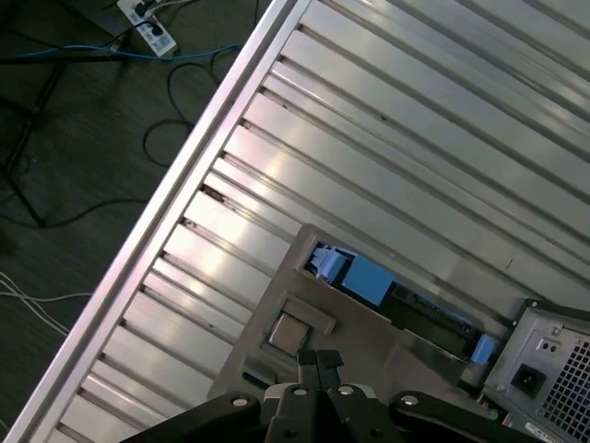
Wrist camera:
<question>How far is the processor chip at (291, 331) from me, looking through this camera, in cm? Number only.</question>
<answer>35.9</answer>
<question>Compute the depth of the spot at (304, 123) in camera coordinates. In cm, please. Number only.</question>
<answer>38.5</answer>
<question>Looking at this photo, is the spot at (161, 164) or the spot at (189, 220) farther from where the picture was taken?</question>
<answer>spot at (161, 164)</answer>
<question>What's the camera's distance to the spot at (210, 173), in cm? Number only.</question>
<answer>38.0</answer>
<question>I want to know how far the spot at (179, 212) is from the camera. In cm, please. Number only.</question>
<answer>37.7</answer>
